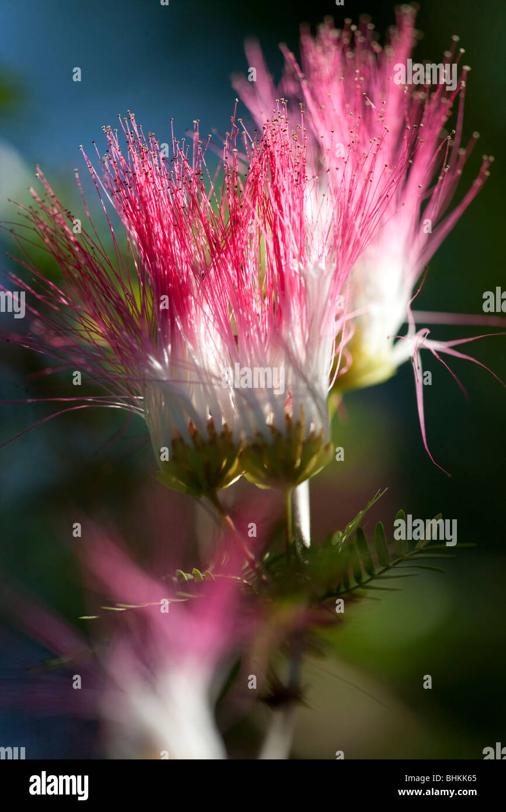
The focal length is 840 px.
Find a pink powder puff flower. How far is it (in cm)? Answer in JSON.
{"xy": [291, 289], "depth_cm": 9.5}
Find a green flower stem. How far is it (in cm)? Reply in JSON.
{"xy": [235, 533], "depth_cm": 10.0}
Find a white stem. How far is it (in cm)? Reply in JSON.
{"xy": [301, 513], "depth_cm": 10.4}
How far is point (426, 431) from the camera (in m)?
0.134
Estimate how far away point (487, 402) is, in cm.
13.1
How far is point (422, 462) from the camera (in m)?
0.132
